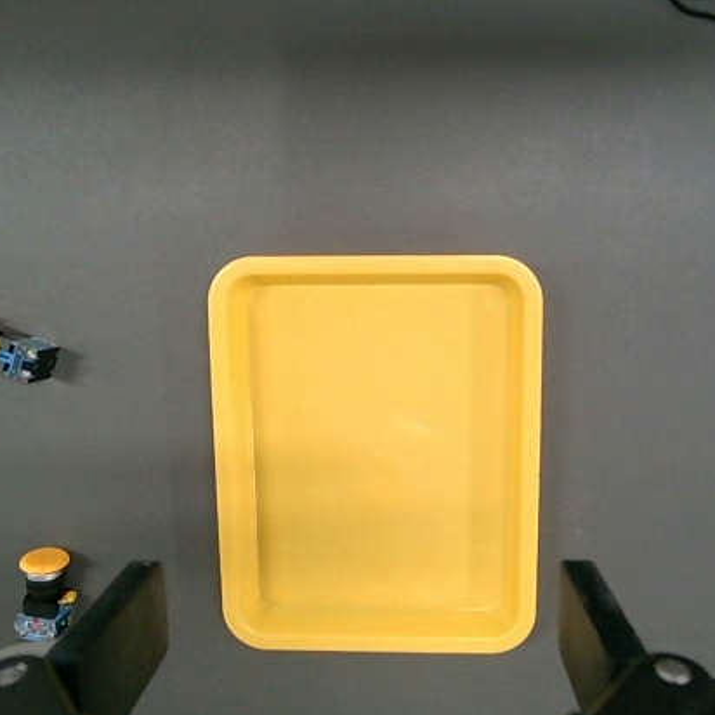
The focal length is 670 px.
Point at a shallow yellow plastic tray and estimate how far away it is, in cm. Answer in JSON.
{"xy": [375, 379], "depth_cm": 56.5}
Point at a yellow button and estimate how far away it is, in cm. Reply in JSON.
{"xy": [44, 561], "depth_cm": 58.6}
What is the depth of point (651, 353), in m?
0.552
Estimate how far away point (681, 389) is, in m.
0.554
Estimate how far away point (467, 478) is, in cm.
57.2
